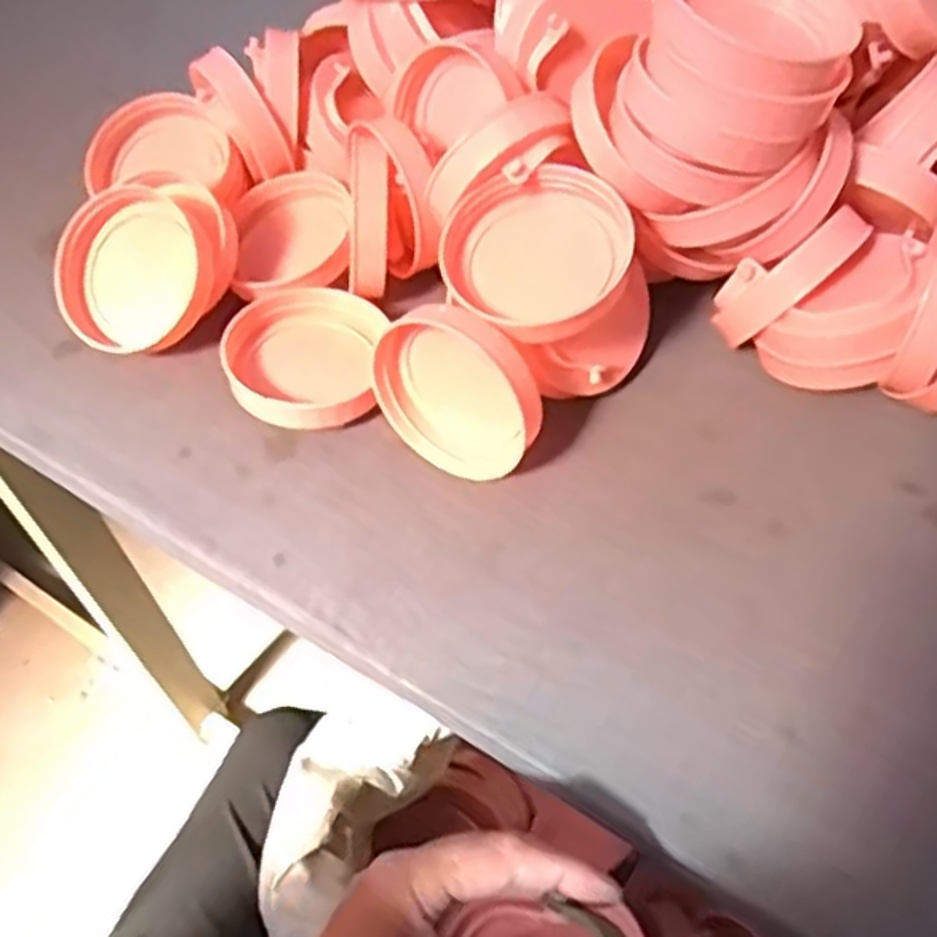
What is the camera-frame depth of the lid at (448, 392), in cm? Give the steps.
Edge pixels: (457, 307), (457, 477)
Real size across the line of sight ≈ 9.1 cm
Size in pixels = 477 − 307 = 170 px
Focal length ≈ 970 px
Depth = focal length × real size ÷ size in pixels = 970 × 9.1 ÷ 170 = 51.9 cm
